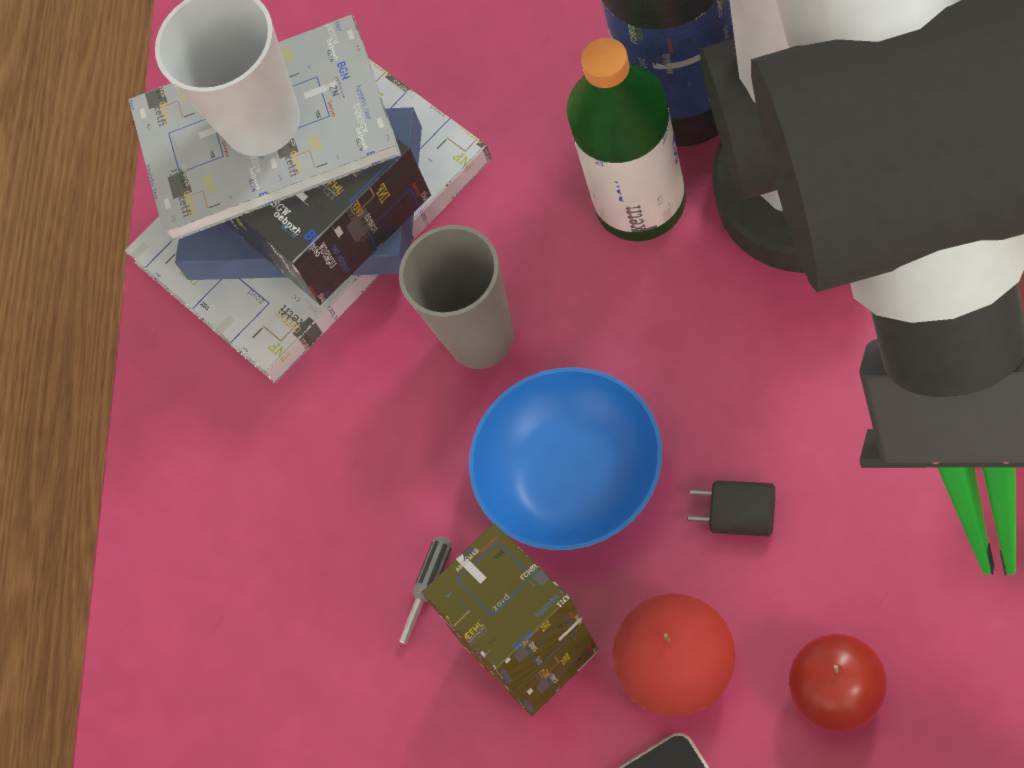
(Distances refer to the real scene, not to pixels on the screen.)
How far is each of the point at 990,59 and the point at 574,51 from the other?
2.340 feet

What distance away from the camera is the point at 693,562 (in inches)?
49.79

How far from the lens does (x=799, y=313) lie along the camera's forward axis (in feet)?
4.342

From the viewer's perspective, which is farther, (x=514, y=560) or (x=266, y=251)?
(x=266, y=251)

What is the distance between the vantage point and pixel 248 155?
1.301 m

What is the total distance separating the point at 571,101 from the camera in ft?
4.134

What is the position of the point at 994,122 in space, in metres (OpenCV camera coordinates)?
(0.196, -0.106, 0.757)

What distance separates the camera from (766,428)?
129.3 centimetres

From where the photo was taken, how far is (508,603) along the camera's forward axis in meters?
1.145

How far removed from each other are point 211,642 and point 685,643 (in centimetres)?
34.9

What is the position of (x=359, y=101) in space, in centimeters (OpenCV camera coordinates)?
(-10.7, -19.8, 130.2)

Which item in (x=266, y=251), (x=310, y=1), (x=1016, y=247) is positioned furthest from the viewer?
(x=310, y=1)

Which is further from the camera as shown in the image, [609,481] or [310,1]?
[310,1]

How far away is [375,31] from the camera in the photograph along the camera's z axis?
4.887ft

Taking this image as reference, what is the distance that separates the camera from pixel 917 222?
0.775 metres

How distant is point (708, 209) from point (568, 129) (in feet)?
0.429

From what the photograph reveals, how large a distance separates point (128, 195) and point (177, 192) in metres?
1.011
